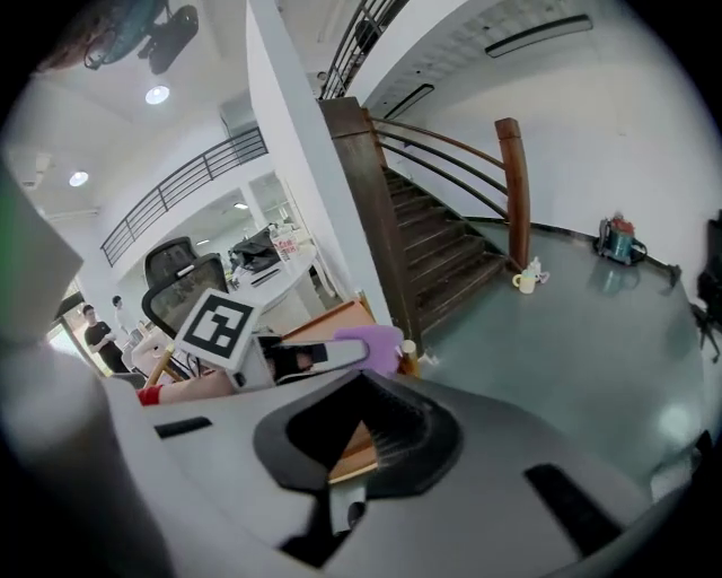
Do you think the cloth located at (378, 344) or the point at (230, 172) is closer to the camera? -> The cloth located at (378, 344).
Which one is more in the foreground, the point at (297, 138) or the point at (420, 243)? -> The point at (297, 138).
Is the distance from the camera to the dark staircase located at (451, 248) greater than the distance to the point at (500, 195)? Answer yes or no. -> No.
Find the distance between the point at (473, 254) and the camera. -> Approximately 1.41 m.
